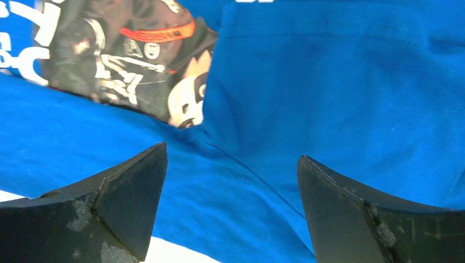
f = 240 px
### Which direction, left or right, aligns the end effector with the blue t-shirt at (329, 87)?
I'd say right.

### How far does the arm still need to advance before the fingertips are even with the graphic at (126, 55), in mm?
67 mm or so.

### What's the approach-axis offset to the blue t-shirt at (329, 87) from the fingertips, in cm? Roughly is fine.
Approx. 4 cm.

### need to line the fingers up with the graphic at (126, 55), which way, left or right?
Should be left.

